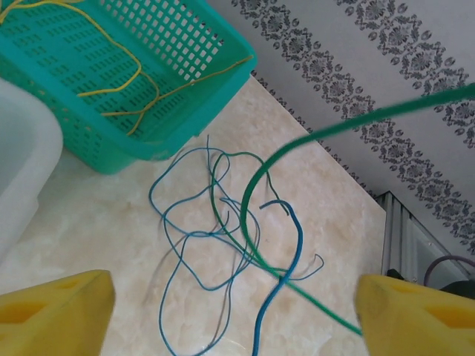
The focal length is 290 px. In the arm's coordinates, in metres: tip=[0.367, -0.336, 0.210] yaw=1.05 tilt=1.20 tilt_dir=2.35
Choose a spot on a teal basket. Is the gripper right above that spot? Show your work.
Teal basket: at (55, 55)
Spot straight below the gripper: (94, 353)
Offset right in the picture ≈ -0.127 m
Offset up in the picture ≈ 0.280 m
Picture right, in the arm's axes = (cos(yaw), sin(yaw)) = (cos(1.05), sin(1.05)) = (0.498, 0.867)
Picture up, in the arm's axes = (-sin(yaw), cos(yaw)) = (-0.867, 0.498)
Move = offset right × picture right + offset up × picture up = -0.127 × (0.498, 0.867) + 0.280 × (-0.867, 0.498) = (-0.306, 0.029) m
Goal = tip + move = (0.367, -0.336) + (-0.306, 0.029) = (0.061, -0.307) m
Length of the move = √((-0.306)² + 0.029²) = 0.307 m
Lined up (within 0.02 m)? 0.307 ≥ 0.02, so no
